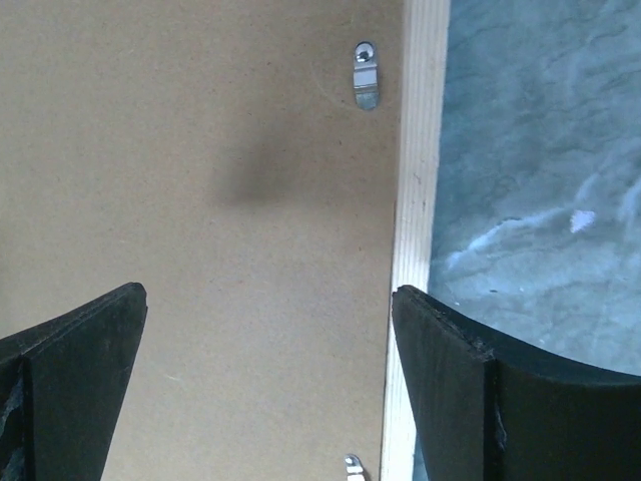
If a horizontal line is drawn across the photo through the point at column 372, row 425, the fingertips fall above it.
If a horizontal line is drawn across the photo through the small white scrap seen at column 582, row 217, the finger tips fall below it.
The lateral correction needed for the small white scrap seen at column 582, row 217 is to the right.
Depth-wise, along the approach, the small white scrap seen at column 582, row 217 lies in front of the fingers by 30 mm.
